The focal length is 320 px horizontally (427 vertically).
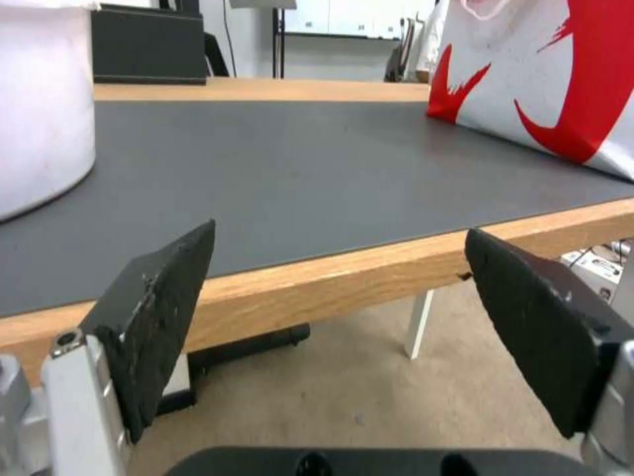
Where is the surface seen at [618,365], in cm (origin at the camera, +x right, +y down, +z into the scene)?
(6.7, 2.1, 7.0)

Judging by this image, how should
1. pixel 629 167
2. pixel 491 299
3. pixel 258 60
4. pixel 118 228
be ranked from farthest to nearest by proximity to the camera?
1. pixel 258 60
2. pixel 629 167
3. pixel 118 228
4. pixel 491 299

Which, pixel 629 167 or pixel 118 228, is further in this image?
pixel 629 167

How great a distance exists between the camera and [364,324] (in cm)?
137.2

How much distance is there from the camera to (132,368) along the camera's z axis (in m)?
0.08

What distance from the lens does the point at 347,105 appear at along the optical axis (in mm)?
548

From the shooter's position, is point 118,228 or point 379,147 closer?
point 118,228

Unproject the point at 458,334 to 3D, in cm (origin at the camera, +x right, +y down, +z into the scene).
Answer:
(61.1, 30.7, 136.6)

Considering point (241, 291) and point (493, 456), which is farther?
point (241, 291)

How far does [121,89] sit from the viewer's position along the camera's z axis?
20.30 inches

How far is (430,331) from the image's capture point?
1.37m

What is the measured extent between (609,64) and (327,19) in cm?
287.5

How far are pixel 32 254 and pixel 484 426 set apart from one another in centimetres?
121.0

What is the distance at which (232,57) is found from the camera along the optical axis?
2753mm

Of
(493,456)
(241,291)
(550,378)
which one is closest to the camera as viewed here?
(493,456)

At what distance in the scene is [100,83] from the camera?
545mm

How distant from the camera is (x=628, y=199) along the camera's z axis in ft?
1.02

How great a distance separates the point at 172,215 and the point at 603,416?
0.22m

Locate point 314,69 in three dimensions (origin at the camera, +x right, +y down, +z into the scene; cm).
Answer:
(-1.3, -122.0, 307.6)

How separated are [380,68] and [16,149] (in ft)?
11.42

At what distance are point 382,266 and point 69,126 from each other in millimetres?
212

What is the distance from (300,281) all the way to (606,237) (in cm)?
29.7

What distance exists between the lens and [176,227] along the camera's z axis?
0.20 meters
